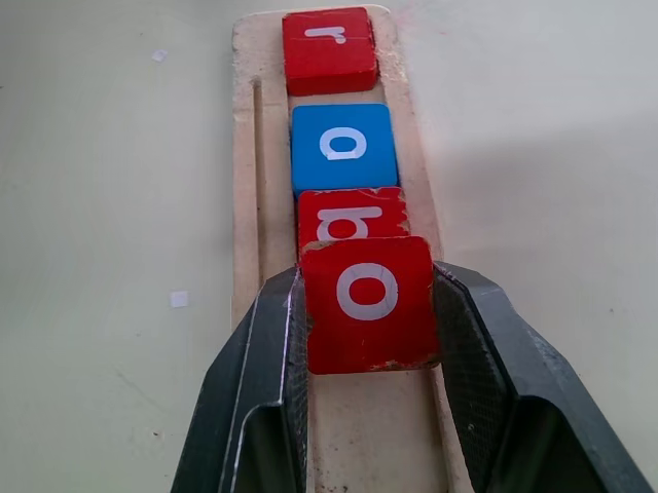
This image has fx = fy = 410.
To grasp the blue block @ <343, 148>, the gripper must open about 32 millimeters.
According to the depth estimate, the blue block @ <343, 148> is 128 millimeters from the camera.
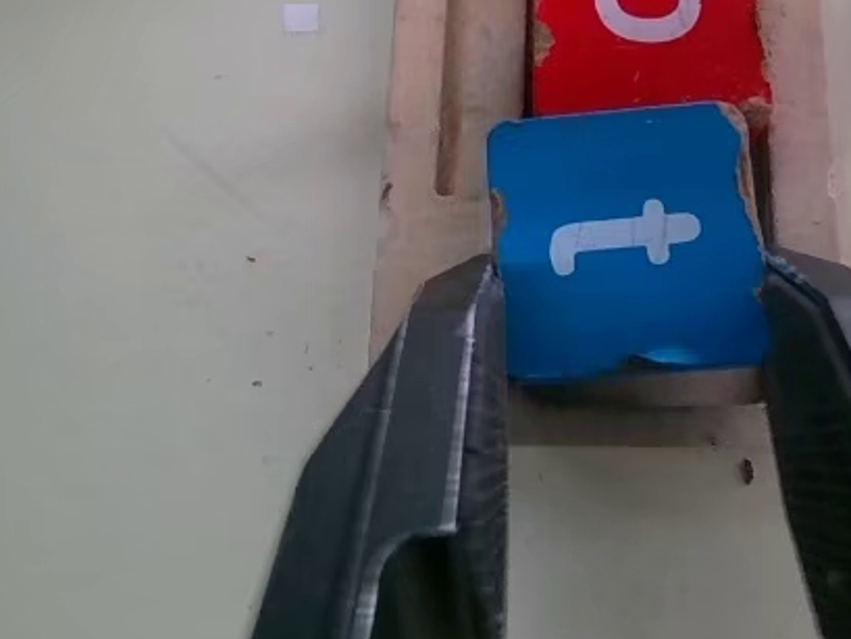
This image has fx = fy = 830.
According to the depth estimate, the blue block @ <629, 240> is 96 millimeters from the camera.
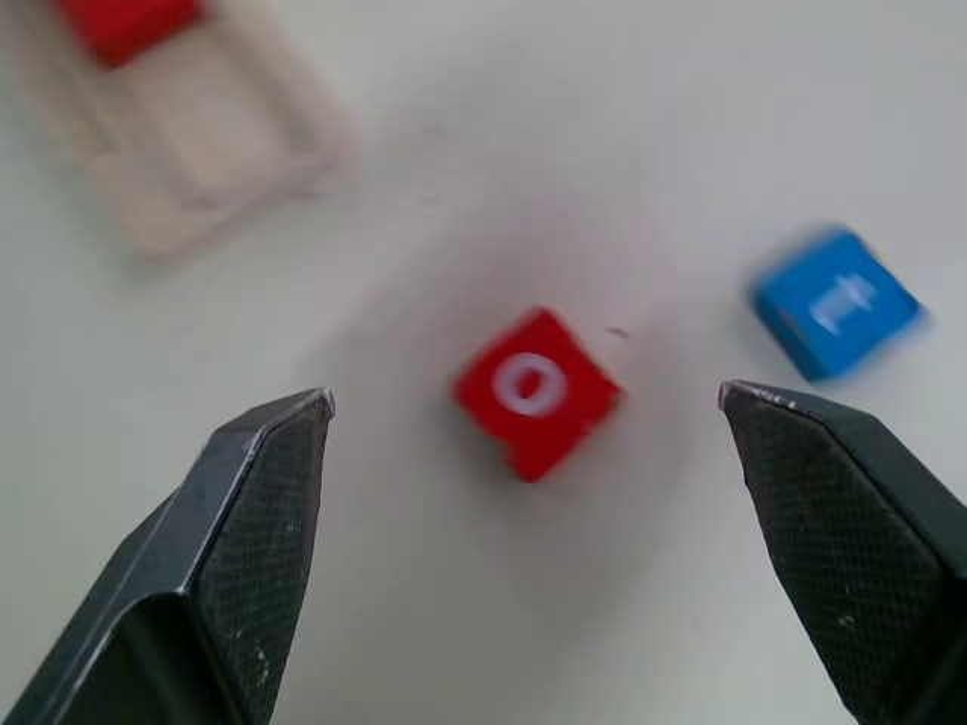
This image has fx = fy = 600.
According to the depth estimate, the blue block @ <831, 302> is 148 millimeters from the camera.
